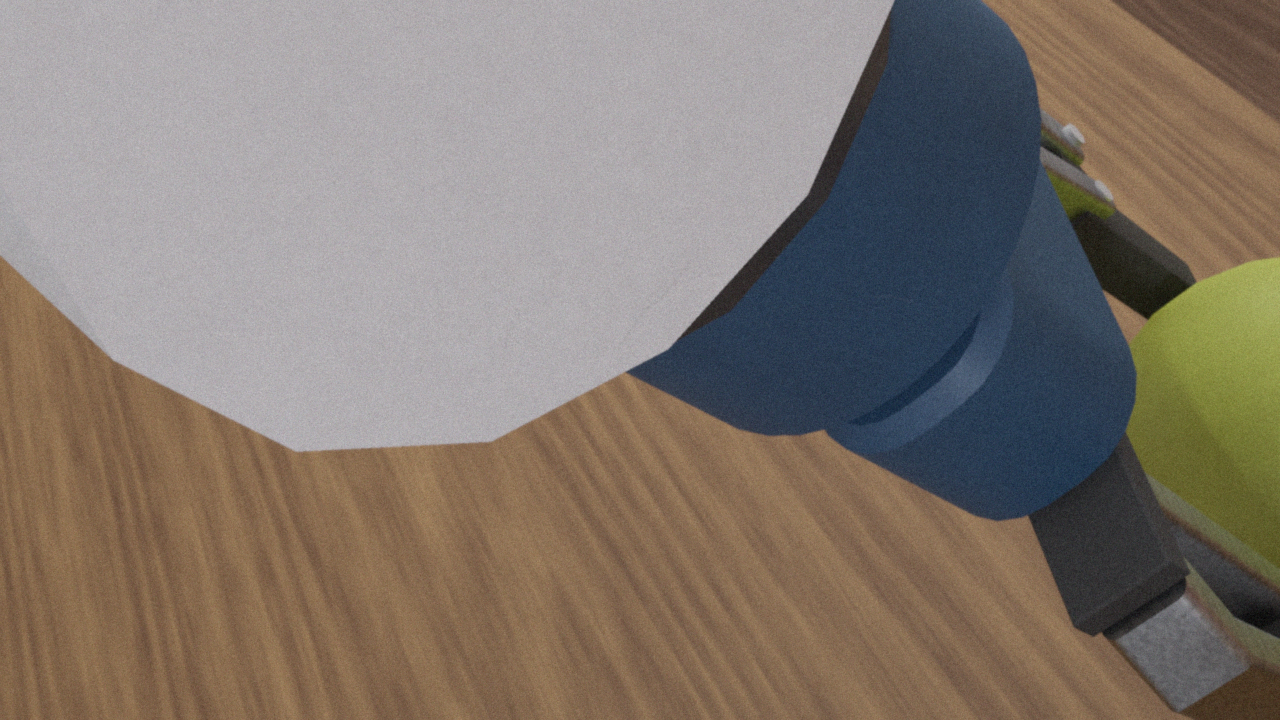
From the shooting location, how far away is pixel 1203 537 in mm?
322

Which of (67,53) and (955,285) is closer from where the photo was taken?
(67,53)

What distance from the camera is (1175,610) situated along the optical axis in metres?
0.308

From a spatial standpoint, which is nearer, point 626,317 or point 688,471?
point 626,317

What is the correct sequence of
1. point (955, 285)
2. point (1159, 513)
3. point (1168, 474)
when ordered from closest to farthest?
point (955, 285), point (1159, 513), point (1168, 474)

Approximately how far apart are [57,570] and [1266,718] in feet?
1.158

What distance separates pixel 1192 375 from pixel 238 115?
220 millimetres

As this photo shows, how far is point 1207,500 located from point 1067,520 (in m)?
0.060

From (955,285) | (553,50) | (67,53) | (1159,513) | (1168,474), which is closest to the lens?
(67,53)

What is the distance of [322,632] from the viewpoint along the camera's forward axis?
0.545 m

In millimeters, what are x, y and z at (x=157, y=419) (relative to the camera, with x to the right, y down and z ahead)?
(-138, 17, 633)

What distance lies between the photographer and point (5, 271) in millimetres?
717

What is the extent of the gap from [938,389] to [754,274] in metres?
0.043

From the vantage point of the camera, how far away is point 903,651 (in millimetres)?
513

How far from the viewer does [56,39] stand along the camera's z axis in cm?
18.5

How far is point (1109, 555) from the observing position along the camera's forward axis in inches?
12.24

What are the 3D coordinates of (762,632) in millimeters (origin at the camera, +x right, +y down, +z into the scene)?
(29, 64, 524)

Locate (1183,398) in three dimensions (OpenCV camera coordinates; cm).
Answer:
(9.2, 0.7, 37.5)

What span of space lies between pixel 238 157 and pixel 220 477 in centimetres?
41.6

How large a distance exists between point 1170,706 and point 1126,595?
1.9cm

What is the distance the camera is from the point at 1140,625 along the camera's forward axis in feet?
1.019

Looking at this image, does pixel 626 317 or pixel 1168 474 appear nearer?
pixel 626 317

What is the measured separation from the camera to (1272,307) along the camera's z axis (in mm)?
375
